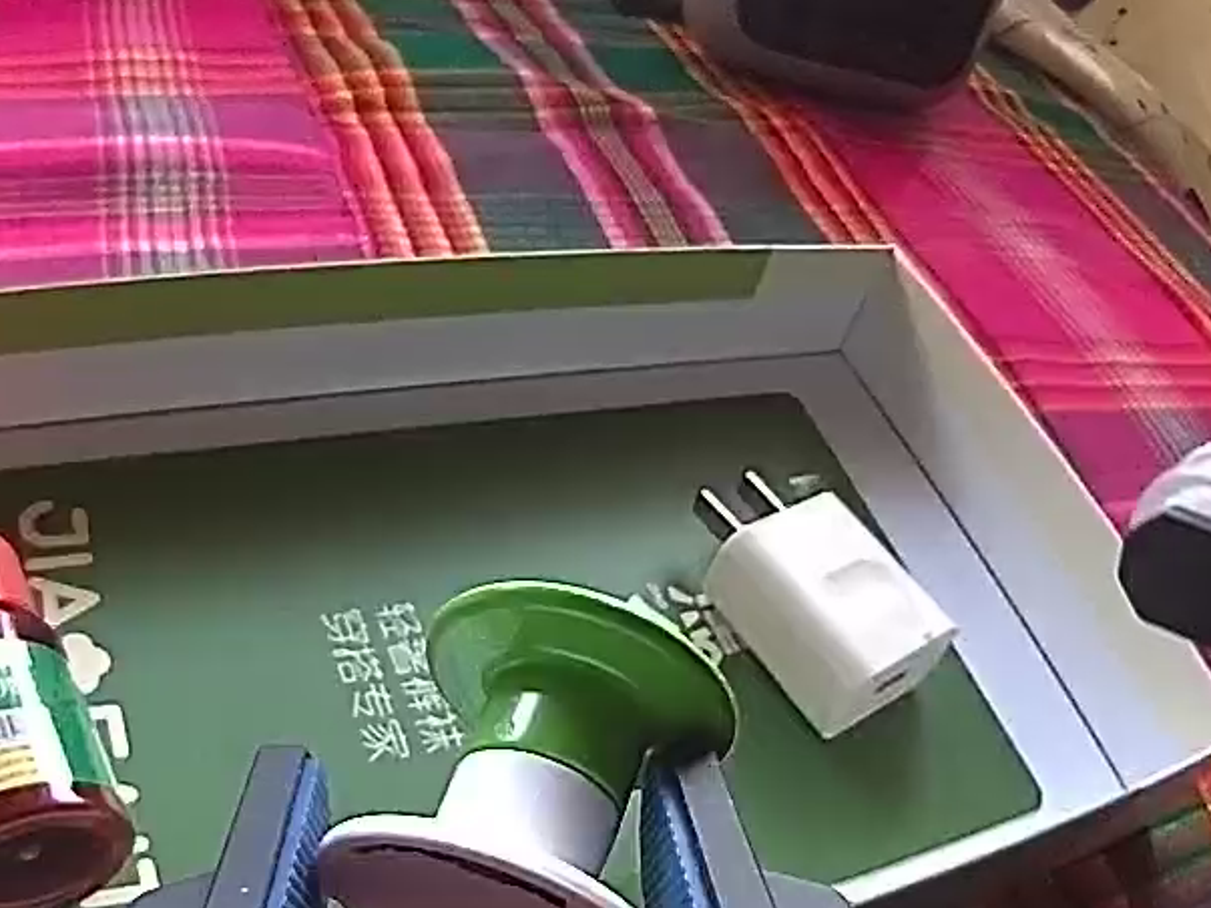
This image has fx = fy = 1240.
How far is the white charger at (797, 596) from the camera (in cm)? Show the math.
Real size ≈ 3.4 cm
Opposite edges: (743, 643), (872, 532)
Apparent size = √((872 − 743)² + (643 − 532)²) = 170 px
Depth = focal length × real size / apparent size = 1240 × 3.4 / 170 = 24.8 cm
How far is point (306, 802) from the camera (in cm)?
11.0
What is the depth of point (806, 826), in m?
0.211
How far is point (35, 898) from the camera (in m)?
0.161
